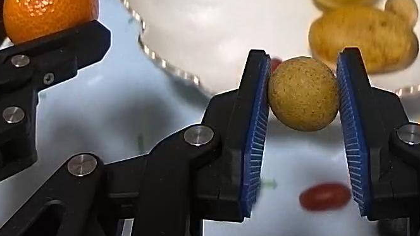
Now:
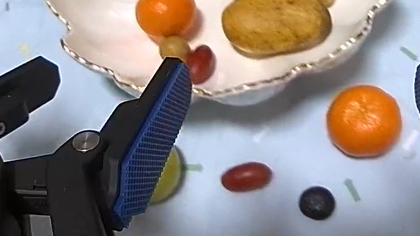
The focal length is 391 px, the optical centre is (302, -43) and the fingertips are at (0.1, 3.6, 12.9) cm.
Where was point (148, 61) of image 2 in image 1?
[223, 67]
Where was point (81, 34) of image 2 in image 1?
[156, 33]
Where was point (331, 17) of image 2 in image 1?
[418, 42]
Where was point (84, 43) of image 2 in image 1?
[160, 43]
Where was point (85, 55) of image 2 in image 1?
[164, 57]
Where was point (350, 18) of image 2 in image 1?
out of view
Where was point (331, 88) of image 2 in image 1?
[415, 113]
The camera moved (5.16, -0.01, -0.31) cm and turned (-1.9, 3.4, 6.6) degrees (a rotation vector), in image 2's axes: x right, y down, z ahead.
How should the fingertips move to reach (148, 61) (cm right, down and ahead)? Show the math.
Same point in image 1: (223, 67)
Lens distortion: too large to triangulate
Depth by eye ≈ 26.6 cm
Right of the camera ≈ -11.3 cm
Down from the camera ≈ 7.6 cm
From the fingertips = (right, down, depth) − fingertips = (-11.3, 7.6, 26.6) − (0.1, 3.6, 12.9) = (-11.4, 4.0, 13.7) cm
Between the fingers? no
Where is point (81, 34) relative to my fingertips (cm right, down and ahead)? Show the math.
Same point in image 1: (156, 33)
Lens distortion: too large to triangulate
Depth by eye ≈ 24.2 cm
Right of the camera ≈ -15.6 cm
Down from the camera ≈ 5.5 cm
From the fingertips = (right, down, depth) − fingertips = (-15.6, 5.5, 24.2) − (0.1, 3.6, 12.9) = (-15.7, 1.9, 11.3) cm
Between the fingers? no
